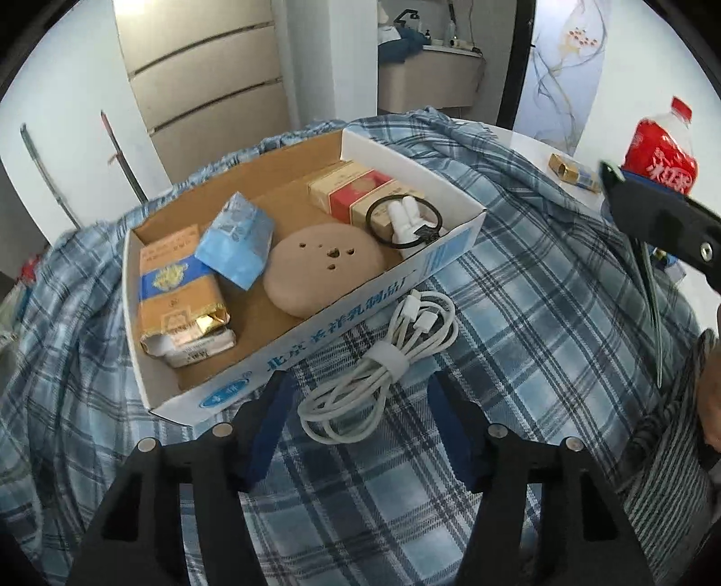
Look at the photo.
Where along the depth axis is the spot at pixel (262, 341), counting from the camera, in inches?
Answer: 6.5 in
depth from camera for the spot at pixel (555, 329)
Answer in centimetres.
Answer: 16.6 cm
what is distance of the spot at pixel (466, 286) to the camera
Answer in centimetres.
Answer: 18.8 cm
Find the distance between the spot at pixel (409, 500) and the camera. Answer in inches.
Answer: 4.5 in
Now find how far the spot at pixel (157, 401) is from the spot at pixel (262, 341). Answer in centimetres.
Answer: 7.6 cm
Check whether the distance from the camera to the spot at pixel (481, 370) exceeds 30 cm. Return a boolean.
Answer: false
